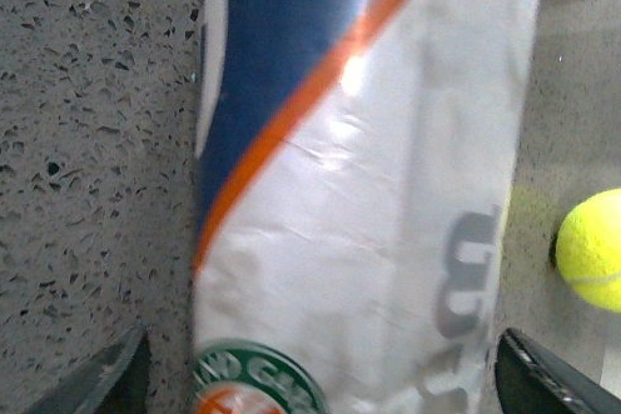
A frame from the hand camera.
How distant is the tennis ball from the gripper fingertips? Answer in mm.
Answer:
224 mm, roughly.
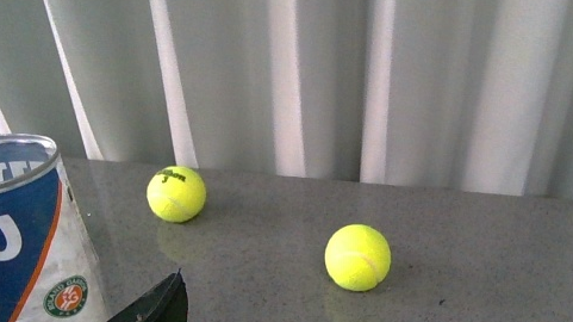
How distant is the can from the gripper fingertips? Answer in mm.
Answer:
244 mm, roughly.
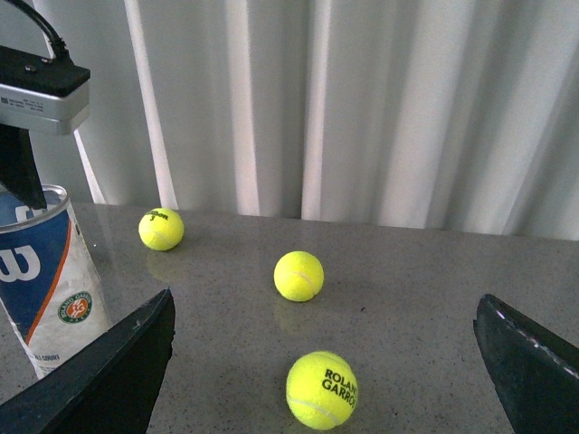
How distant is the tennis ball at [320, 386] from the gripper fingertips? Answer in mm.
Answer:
242 mm, roughly.
